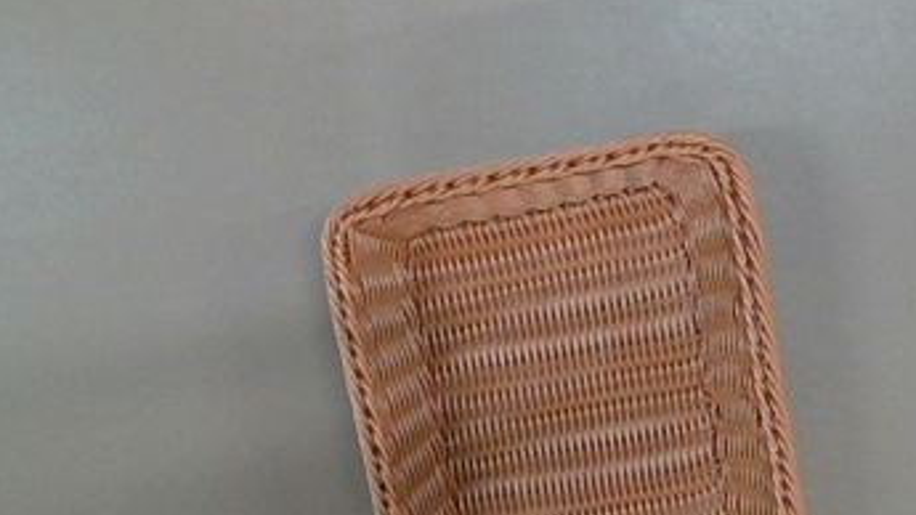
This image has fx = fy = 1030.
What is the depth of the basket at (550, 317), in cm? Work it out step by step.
Actual size ≈ 23.8 cm
Edges: (370, 479), (783, 404)
Apparent size = √((783 − 370)² + (479 − 404)²) = 420 px
Distance = focal length × actual size ÷ apparent size = 1030 × 23.8 ÷ 420 = 58.4 cm
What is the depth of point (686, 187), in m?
0.597
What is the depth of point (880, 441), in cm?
63.8
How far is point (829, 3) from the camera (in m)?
0.610
